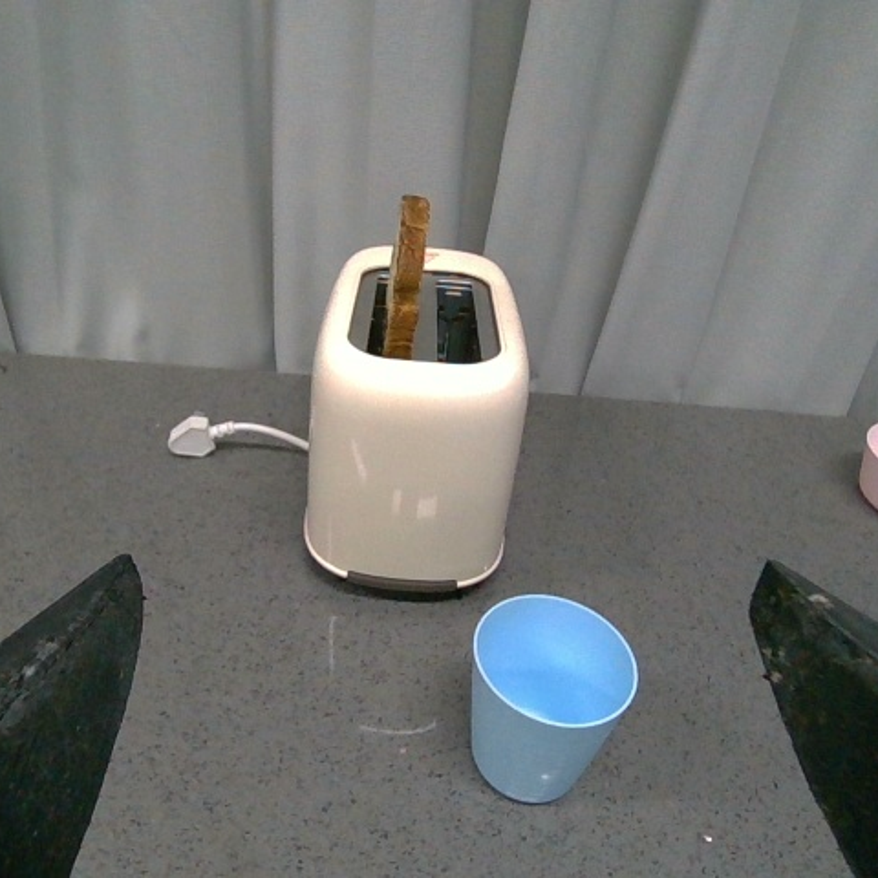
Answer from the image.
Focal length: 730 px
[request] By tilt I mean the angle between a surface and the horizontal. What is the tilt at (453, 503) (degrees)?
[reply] 90
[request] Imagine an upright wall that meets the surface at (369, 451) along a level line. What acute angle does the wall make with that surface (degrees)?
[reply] 3
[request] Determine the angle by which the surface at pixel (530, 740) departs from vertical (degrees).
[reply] 7
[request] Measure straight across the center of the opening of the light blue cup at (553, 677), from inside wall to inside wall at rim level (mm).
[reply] 75
